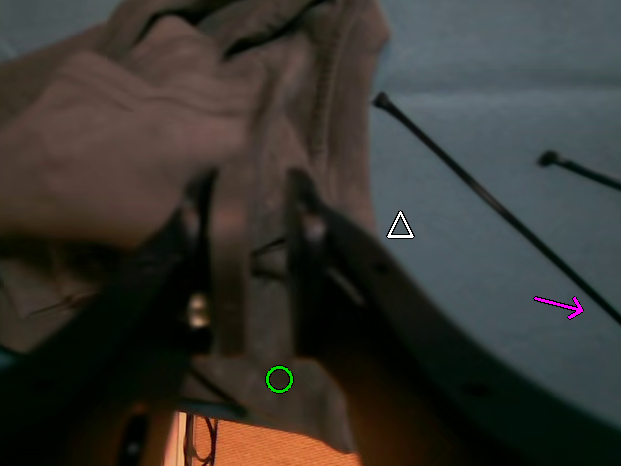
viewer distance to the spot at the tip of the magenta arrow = 20.4 centimetres
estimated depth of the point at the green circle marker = 18.3 centimetres
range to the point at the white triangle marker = 21.3 centimetres
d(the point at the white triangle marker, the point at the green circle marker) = 8.9 centimetres
